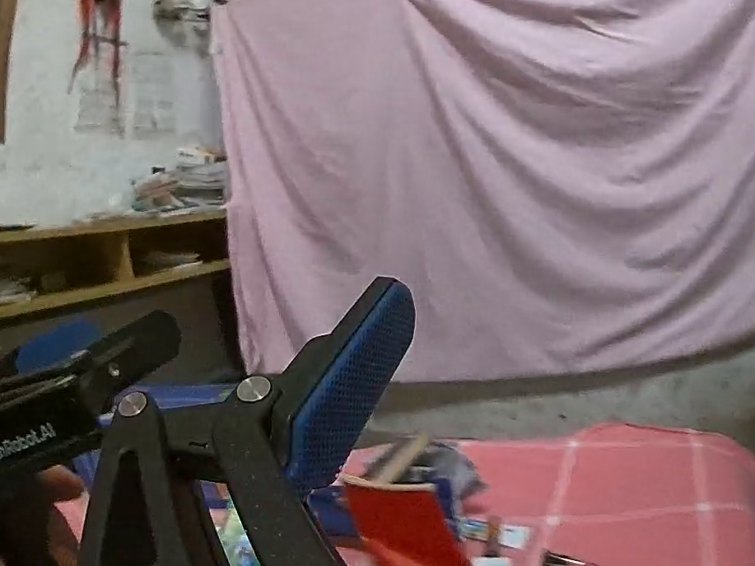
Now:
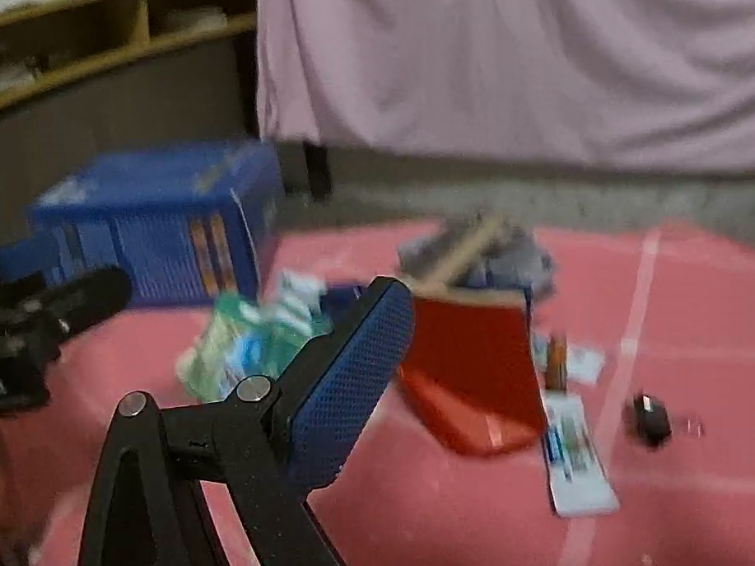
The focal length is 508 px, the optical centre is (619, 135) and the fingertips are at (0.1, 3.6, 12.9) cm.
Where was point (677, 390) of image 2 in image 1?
[583, 546]
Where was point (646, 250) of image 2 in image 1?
[570, 446]
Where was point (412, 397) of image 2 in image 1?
[373, 556]
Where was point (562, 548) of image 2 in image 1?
out of view
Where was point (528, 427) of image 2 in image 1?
out of view
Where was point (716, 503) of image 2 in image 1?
out of view
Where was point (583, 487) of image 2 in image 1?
out of view
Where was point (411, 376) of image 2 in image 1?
[372, 542]
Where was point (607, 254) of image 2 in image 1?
[537, 453]
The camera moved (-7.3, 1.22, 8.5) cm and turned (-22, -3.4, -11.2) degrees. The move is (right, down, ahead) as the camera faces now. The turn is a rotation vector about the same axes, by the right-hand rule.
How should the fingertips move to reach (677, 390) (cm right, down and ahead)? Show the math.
In image 1: (583, 546)
Lens distortion: too large to triangulate
Depth ≈ 23.0 cm
Right of the camera ≈ 2.9 cm
Down from the camera ≈ 12.7 cm
Offset = (right, down, depth) - fingertips = (2.9, 12.7, 23.0) - (0.1, 3.6, 12.9) = (2.8, 9.1, 10.1) cm
Would the fingertips close on that exact spot? no
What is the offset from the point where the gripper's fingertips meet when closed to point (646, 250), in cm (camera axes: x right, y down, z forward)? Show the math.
In image 1: (570, 446)
Lens distortion: too large to triangulate
Depth ≈ 35.9 cm
Right of the camera ≈ 2.0 cm
Down from the camera ≈ 8.3 cm
Offset = (right, down, depth) - fingertips = (2.0, 8.3, 35.9) - (0.1, 3.6, 12.9) = (1.9, 4.7, 23.0) cm
Would the fingertips close on that exact spot? no
